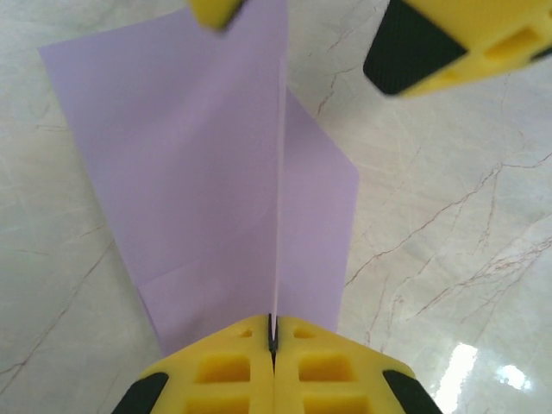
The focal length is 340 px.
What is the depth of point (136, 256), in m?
0.12
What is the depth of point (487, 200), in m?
0.14
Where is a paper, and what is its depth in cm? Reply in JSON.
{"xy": [173, 105], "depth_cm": 14.8}
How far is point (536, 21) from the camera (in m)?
0.07
